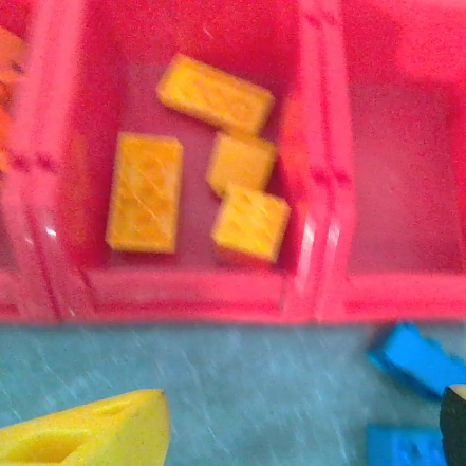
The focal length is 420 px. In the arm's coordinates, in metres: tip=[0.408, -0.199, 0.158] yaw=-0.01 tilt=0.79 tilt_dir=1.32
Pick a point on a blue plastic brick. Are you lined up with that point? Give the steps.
Blue plastic brick: pixel (414, 359)
Spot straight below the gripper: (246, 396)
Error right in the image ≈ 0.084 m
Error up in the image ≈ 0.017 m
Image right, in the arm's axes = (cos(yaw), sin(yaw)) = (cos(-0.01), sin(-0.01)) = (1.000, -0.010)
Image up, in the arm's axes = (-sin(yaw), cos(yaw)) = (0.010, 1.000)
Move = error right × image right + error up × image up = 0.084 × (1.000, -0.010) + 0.017 × (0.010, 1.000) = (0.084, 0.016) m
Target = tip + move = (0.408, -0.199) + (0.084, 0.016) = (0.492, -0.183) m
Distance to move = √(0.084² + 0.016²) = 0.086 m
Lined up (within 0.02 m)? 0.086 ≥ 0.02, so no
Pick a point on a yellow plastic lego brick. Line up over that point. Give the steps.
Yellow plastic lego brick: pixel (147, 179)
Spot straight below the gripper: (246, 396)
Error right in the image ≈ -0.059 m
Error up in the image ≈ 0.112 m
Image right, in the arm's axes = (cos(yaw), sin(yaw)) = (cos(-0.01), sin(-0.01)) = (1.000, -0.010)
Image up, in the arm's axes = (-sin(yaw), cos(yaw)) = (0.010, 1.000)
Move = error right × image right + error up × image up = -0.059 × (1.000, -0.010) + 0.112 × (0.010, 1.000) = (-0.058, 0.113) m
Target = tip + move = (0.408, -0.199) + (-0.058, 0.113) = (0.350, -0.086) m
Distance to move = √((-0.058)² + 0.113²) = 0.127 m
Lined up before the move (within 0.02 m)? 0.127 ≥ 0.02, so no
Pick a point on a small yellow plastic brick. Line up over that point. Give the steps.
Small yellow plastic brick: pixel (193, 89)
Spot straight below the gripper: (246, 396)
Error right in the image ≈ -0.039 m
Error up in the image ≈ 0.181 m
Image right, in the arm's axes = (cos(yaw), sin(yaw)) = (cos(-0.01), sin(-0.01)) = (1.000, -0.010)
Image up, in the arm's axes = (-sin(yaw), cos(yaw)) = (0.010, 1.000)
Move = error right × image right + error up × image up = -0.039 × (1.000, -0.010) + 0.181 × (0.010, 1.000) = (-0.037, 0.181) m
Target = tip + move = (0.408, -0.199) + (-0.037, 0.181) = (0.371, -0.018) m
Distance to move = √((-0.037)² + 0.181²) = 0.185 m
Lined up before the move (within 0.02 m)? 0.185 ≥ 0.02, so no
